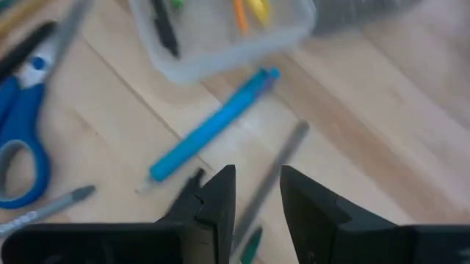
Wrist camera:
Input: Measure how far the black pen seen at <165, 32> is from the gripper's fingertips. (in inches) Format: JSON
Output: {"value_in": 6.1}
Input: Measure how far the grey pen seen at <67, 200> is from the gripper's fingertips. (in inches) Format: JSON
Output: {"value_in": 5.5}
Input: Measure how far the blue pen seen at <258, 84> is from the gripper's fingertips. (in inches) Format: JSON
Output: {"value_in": 4.2}
